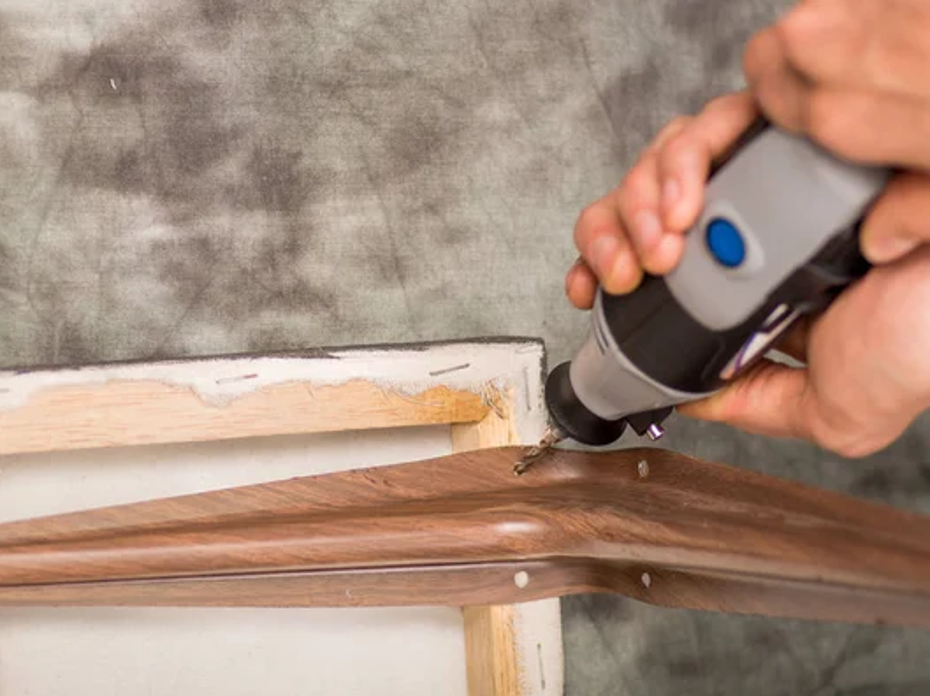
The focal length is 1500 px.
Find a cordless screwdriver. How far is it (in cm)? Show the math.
Location: (721, 287)
Opposite edges: (552, 442), (855, 164)
Span in pixels = √((855 − 552)² + (442 − 164)²) = 411 px
Physical span ≈ 12.9 cm
Depth = focal length × physical span / span in pixels = 1500 × 12.9 / 411 = 47.1 cm
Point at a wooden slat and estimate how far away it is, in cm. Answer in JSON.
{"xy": [218, 419], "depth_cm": 64.7}
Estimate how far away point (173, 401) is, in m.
0.640
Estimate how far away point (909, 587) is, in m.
0.466
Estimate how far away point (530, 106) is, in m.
0.779
